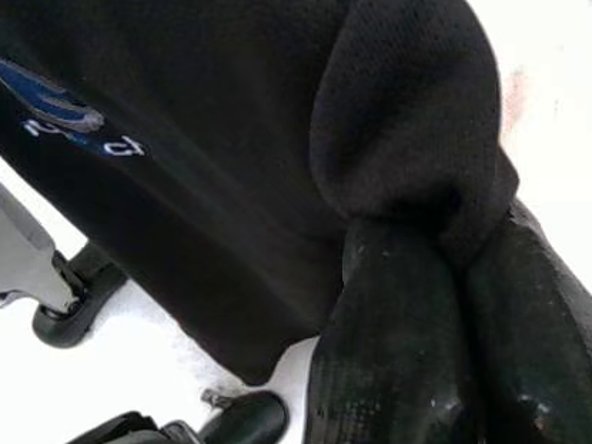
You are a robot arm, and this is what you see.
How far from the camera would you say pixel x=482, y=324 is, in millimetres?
62 mm from the camera.
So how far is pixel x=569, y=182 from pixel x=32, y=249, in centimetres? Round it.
About 65 cm.
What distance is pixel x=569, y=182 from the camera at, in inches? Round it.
Estimated at 30 in.
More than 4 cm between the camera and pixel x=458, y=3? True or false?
true
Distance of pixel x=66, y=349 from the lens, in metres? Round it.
Around 0.79 m.
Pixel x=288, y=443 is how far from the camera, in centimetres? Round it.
72 cm or so.
